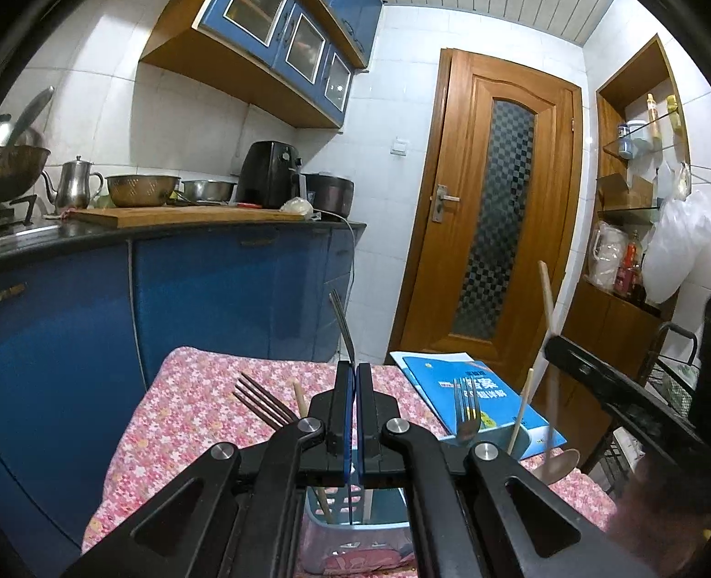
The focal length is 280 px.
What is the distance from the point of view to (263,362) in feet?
1.397

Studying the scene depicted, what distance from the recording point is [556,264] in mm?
1225

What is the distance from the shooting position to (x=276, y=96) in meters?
0.985

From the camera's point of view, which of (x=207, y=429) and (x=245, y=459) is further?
(x=207, y=429)

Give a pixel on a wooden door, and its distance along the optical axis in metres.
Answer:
(491, 221), 1.265 metres

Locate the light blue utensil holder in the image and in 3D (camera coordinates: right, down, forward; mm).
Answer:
(359,538), at (2, 138, 111)

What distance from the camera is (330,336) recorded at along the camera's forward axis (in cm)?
149.3

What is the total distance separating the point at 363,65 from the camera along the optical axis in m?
1.262

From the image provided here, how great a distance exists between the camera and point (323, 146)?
149.0 centimetres

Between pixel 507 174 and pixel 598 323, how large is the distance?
0.838 meters

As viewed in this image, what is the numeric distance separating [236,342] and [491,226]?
1239 millimetres

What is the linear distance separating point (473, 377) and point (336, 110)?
1.420m

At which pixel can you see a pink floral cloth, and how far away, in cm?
(193, 405), 29.1 cm

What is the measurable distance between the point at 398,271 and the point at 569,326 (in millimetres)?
975

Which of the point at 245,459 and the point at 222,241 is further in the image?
the point at 222,241

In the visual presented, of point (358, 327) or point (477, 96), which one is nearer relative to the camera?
point (477, 96)

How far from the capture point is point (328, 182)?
4.150 feet

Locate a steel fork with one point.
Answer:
(341, 316)

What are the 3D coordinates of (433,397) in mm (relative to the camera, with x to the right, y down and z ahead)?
(120, 166, 397)

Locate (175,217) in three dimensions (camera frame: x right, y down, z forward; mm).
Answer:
(-320, -129, 416)

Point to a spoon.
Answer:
(558,465)

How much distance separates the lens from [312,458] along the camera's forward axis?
0.225ft
